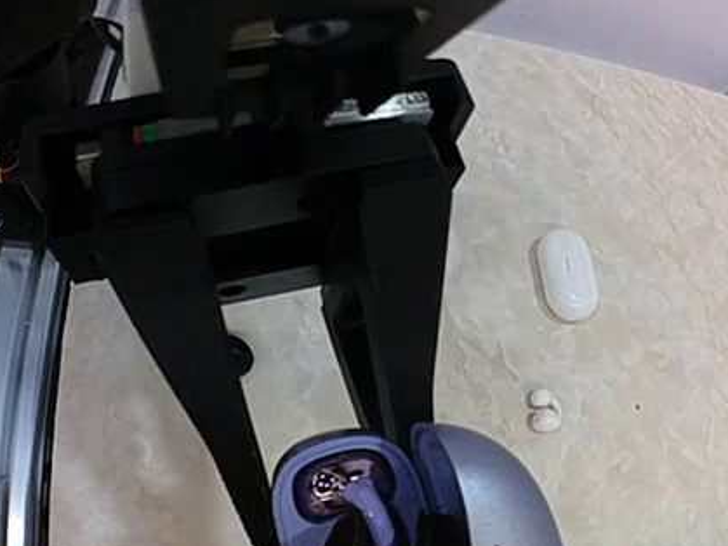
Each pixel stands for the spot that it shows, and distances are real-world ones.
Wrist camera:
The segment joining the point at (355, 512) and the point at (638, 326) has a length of 36.4cm.
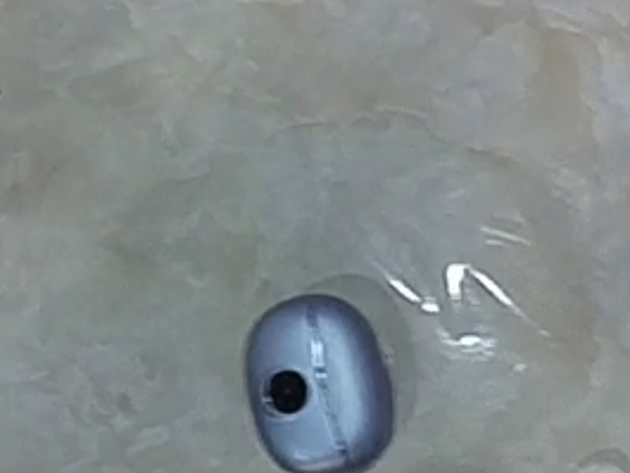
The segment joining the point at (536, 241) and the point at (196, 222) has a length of 12.8cm.
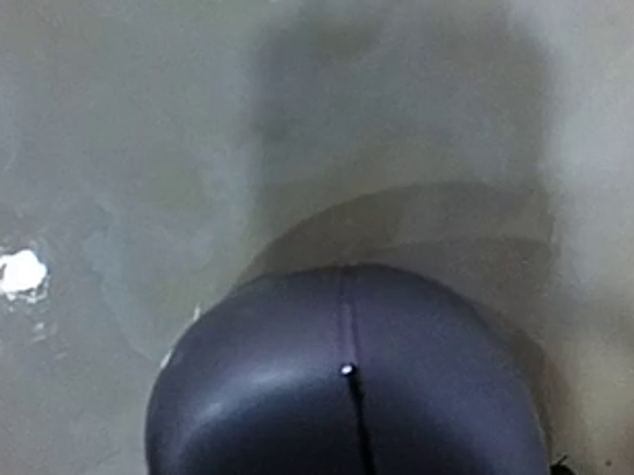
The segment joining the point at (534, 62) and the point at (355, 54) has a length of 2.2cm.
